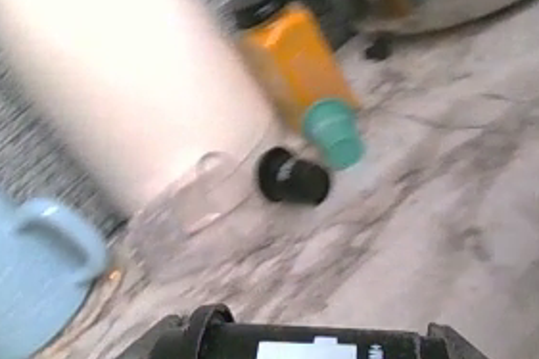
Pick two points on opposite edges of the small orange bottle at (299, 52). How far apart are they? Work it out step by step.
Actual size ≈ 5.1 cm
Endpoints: (256, 74), (325, 39)
Apparent size = √((325 - 256)² + (74 - 39)²) = 77 px
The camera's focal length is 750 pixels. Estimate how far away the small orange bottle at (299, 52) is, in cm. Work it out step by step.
Distance from the camera = focal length × actual size / apparent size = 750 × 5.1 / 77 = 49.7 cm
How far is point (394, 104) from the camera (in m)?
0.515
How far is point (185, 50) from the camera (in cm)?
46.8
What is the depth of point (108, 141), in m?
0.474
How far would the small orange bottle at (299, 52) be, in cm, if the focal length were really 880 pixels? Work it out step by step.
Distance from the camera = focal length × actual size / apparent size = 880 × 5.1 / 77 = 58.3 cm
